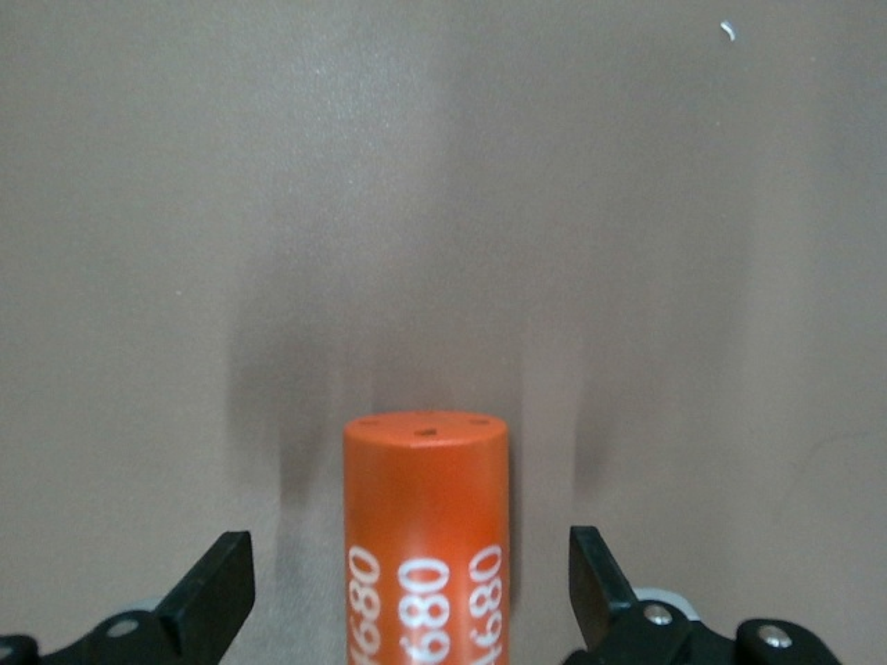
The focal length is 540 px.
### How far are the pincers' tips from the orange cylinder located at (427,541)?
about 0.037 meters

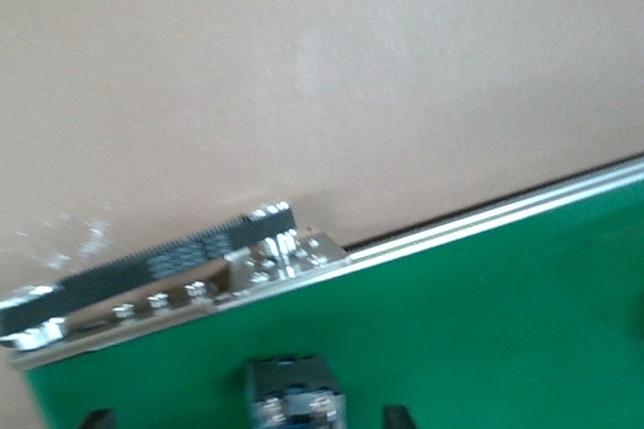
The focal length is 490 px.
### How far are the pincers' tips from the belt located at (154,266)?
about 0.071 meters

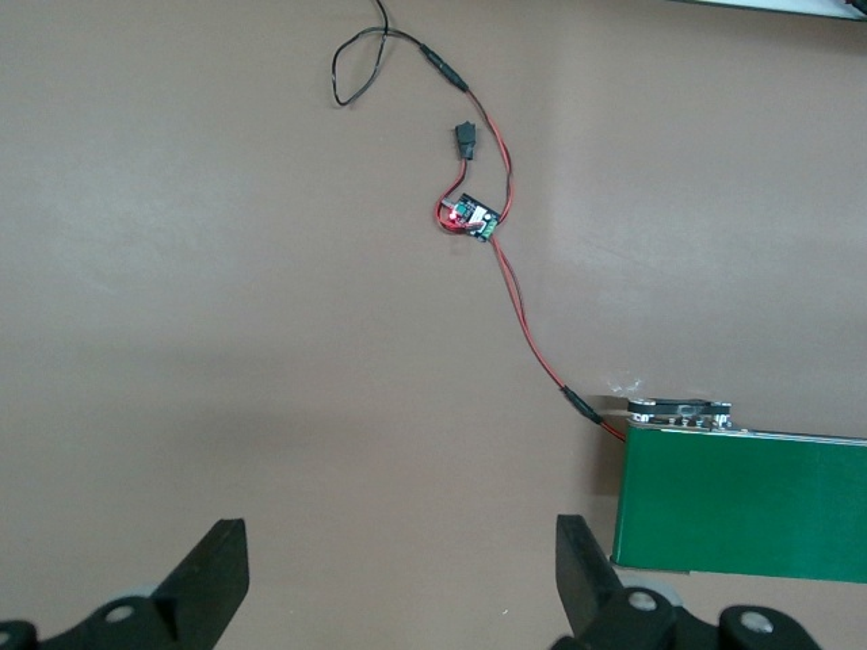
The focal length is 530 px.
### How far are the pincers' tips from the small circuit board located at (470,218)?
about 0.447 meters

